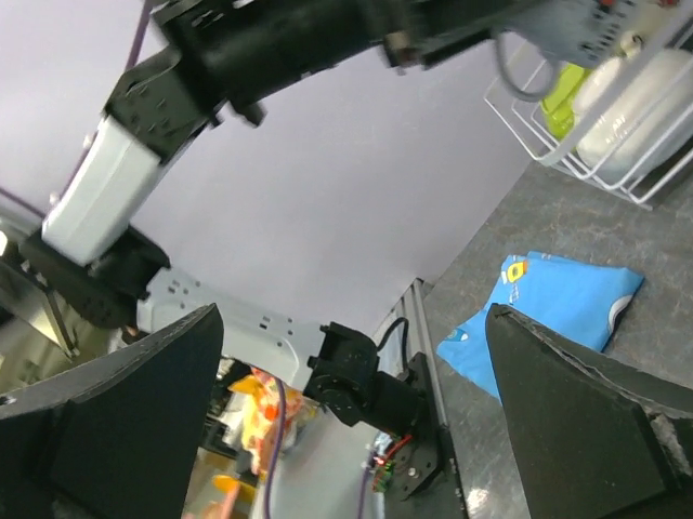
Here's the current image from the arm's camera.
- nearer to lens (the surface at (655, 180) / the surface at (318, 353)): the surface at (655, 180)
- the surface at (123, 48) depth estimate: 69.9 centimeters
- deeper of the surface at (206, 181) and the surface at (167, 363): the surface at (206, 181)
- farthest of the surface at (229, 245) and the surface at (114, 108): the surface at (229, 245)
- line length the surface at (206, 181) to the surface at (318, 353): 41.1 centimeters
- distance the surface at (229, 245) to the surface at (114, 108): 49.2 centimeters
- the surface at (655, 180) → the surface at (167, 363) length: 41.7 centimeters
